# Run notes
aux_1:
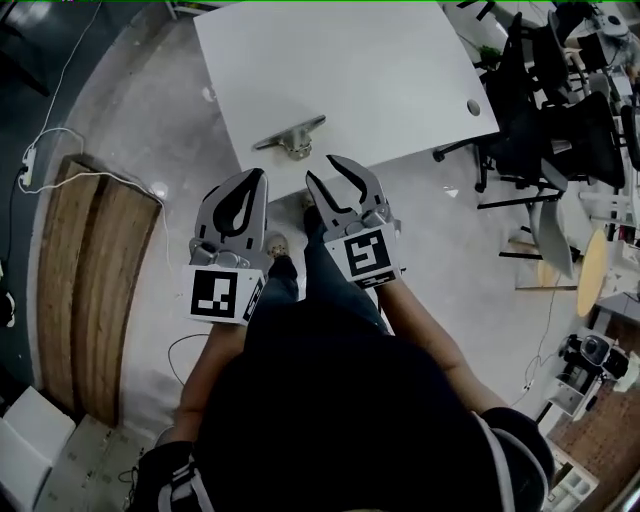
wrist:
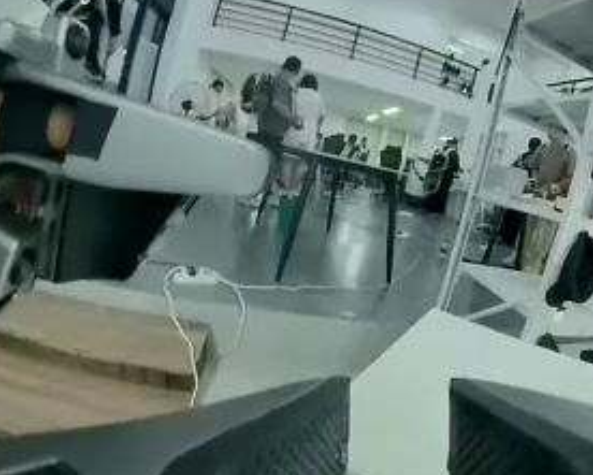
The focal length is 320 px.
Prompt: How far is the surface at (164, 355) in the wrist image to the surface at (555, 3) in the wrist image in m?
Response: 2.158 m

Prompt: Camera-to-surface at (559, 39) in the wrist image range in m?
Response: 1.018 m

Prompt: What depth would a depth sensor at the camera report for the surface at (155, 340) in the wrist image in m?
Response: 1.398 m

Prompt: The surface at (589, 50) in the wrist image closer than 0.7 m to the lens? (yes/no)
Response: no

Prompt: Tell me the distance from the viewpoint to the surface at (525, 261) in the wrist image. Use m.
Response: 2.681 m

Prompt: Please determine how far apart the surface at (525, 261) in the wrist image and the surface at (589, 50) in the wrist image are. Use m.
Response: 2.270 m

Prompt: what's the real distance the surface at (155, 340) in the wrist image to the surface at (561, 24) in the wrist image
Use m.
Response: 2.228 m

